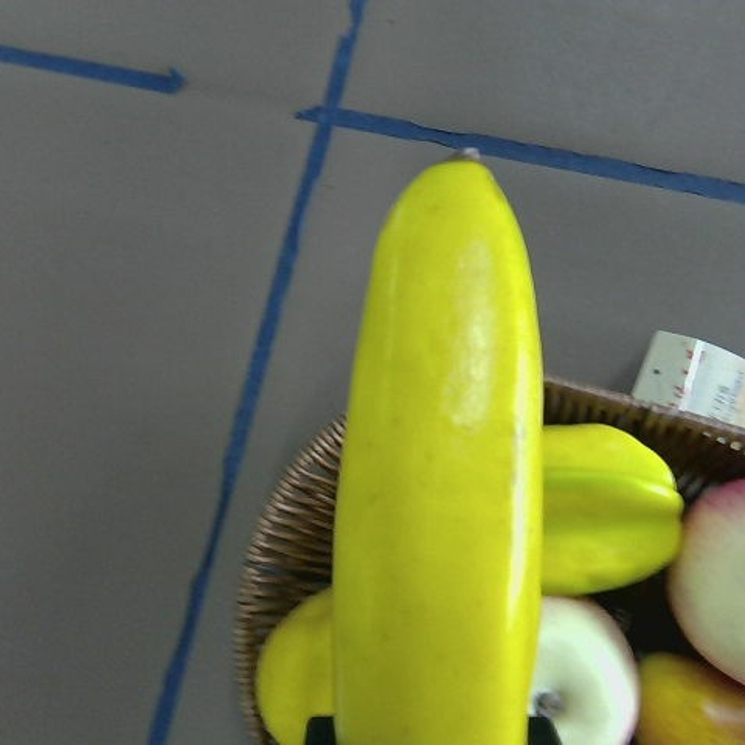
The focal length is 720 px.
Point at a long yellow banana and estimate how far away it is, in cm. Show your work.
Position in the image: (440, 489)
Endpoints: (343, 450), (539, 452)
Span in the image = √((539 - 343)² + (452 - 450)²) = 196 px
Physical span ≈ 4.0 cm
Distance = focal length · physical span / span in the image = 720 · 4.0 / 196 = 14.7 cm
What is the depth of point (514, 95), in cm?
37.4
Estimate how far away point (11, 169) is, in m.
0.419
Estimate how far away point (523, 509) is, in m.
0.141
